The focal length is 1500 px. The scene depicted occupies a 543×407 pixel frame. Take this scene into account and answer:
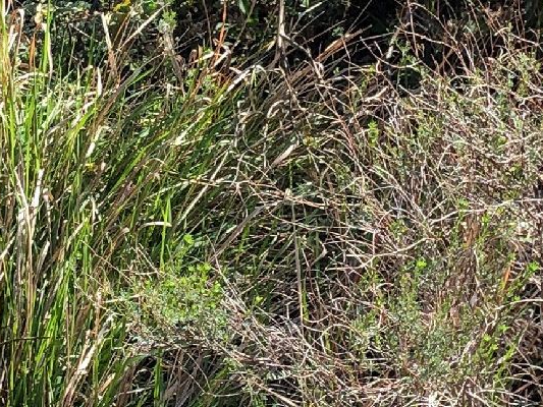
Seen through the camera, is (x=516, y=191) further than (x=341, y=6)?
No

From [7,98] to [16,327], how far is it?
53 cm

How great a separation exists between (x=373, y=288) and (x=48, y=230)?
0.73 meters

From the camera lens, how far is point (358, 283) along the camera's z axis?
3.45 metres

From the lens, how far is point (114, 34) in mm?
4452

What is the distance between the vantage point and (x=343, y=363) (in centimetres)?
319

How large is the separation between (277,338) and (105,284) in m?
0.41

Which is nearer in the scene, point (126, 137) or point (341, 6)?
point (126, 137)

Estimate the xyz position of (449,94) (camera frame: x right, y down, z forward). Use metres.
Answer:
(0.43, -0.27, 3.76)

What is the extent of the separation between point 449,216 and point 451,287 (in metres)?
0.15

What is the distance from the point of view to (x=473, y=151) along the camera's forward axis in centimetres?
338

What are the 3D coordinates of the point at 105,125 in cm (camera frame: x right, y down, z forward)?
(-41, -19, 367)

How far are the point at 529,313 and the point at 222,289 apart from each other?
0.67 m

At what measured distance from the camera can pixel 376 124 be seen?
13.0ft

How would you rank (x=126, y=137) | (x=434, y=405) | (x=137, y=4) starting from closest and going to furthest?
(x=434, y=405) → (x=126, y=137) → (x=137, y=4)

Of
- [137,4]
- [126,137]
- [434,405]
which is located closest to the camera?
[434,405]

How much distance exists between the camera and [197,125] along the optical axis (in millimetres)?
3750

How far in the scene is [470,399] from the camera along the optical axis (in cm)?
310

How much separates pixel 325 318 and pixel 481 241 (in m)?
0.45

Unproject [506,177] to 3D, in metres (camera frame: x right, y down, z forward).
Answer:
(0.51, -0.06, 3.33)

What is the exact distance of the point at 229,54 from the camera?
4.17m

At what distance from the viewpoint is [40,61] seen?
156 inches

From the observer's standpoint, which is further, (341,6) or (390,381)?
(341,6)
